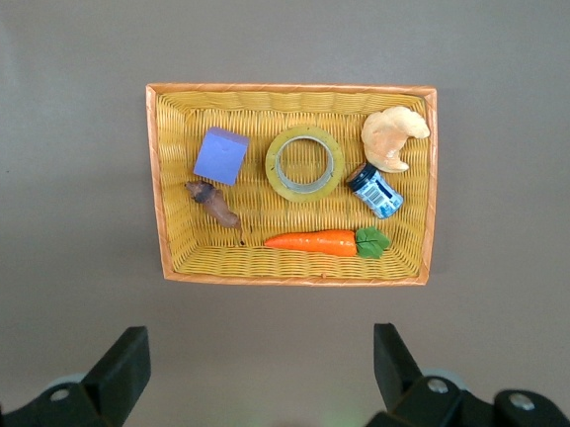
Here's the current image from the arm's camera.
Pointing the fingers straight at the tape calls for a shift of three centimetres right and one centimetre up.
The gap between the jaw tips and the purple cube is about thirty-nine centimetres.
